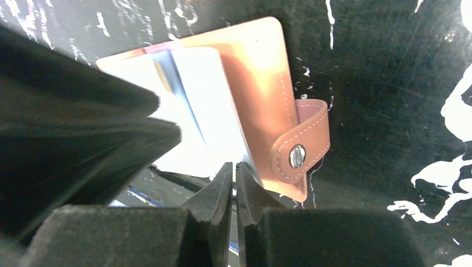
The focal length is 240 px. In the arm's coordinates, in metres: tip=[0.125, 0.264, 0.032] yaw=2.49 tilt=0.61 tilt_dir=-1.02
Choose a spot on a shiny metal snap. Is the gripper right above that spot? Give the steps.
Shiny metal snap: at (297, 157)
Where the gripper would land: (250, 147)
Error right in the picture ≈ 0.040 m
Error up in the picture ≈ 0.035 m (measured parallel to the ground, though from here the point appears below the landing spot)
Picture right, in the arm's axes = (cos(yaw), sin(yaw)) = (cos(2.49), sin(2.49)) = (-0.795, 0.606)
Picture up, in the arm's axes = (-sin(yaw), cos(yaw)) = (-0.606, -0.795)
Move = error right × picture right + error up × picture up = 0.040 × (-0.795, 0.606) + 0.035 × (-0.606, -0.795) = (-0.053, -0.004) m
New position = tip + move = (0.125, 0.264) + (-0.053, -0.004) = (0.072, 0.260) m
Distance to move = √((-0.053)² + (-0.004)²) = 0.053 m
Lined up (within 0.02 m)? 0.053 ≥ 0.02, so no
